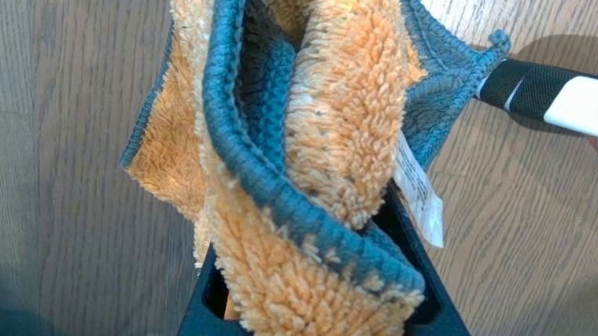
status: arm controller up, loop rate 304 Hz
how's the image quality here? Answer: Bright, slightly soft and grainy
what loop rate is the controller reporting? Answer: The controller is reporting a loop rate of 304 Hz.
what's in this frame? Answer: A fluffy orange cloth with blue edging and a white tag is bunched up close to the camera over a wood-grain surface, with a black and white object at the right.
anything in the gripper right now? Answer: Looks like a bunched-up cloth
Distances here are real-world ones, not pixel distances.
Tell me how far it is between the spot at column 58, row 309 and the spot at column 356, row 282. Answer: 50.1 cm
